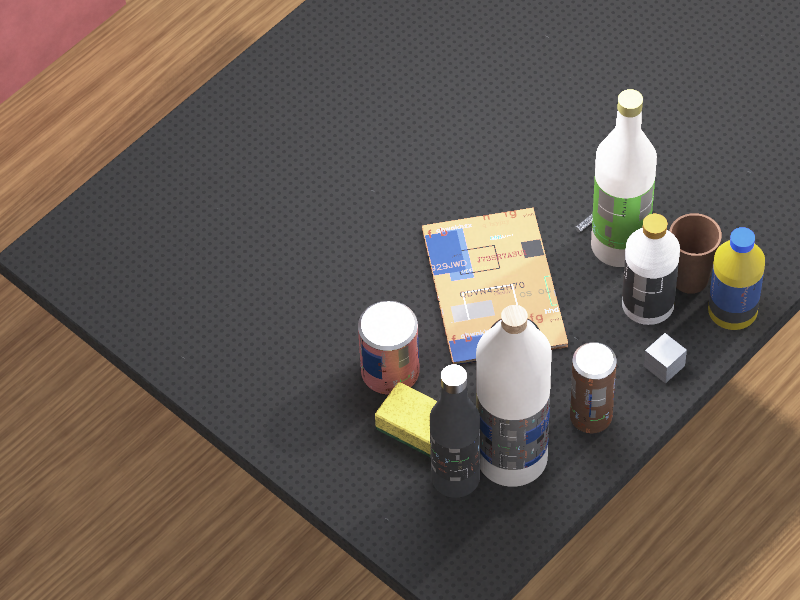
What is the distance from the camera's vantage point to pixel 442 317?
337.8 cm

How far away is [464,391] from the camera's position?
3076 mm

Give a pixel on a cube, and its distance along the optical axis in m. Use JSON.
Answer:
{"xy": [665, 358], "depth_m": 3.298}

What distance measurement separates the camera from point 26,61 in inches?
174.49

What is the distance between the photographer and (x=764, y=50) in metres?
3.622

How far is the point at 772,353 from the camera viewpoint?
412.5cm

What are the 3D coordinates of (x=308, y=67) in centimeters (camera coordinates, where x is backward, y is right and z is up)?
(-362.7, -12.6, 32.0)

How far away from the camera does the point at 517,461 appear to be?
125.69 inches

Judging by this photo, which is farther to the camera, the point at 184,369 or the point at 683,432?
the point at 683,432

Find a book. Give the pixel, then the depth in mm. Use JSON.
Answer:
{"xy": [491, 277], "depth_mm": 3408}

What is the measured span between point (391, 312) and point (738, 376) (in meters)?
1.005

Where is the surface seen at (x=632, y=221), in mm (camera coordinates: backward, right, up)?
(-3342, 295, 100)

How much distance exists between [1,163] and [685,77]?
4.305 ft

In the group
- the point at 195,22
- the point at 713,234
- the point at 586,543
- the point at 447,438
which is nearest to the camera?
the point at 447,438

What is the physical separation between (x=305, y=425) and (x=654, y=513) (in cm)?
85.3

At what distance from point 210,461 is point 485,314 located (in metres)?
0.810

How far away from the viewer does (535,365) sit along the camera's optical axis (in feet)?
9.997

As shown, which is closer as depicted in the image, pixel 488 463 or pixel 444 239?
pixel 488 463

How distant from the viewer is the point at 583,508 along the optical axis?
3.222 metres
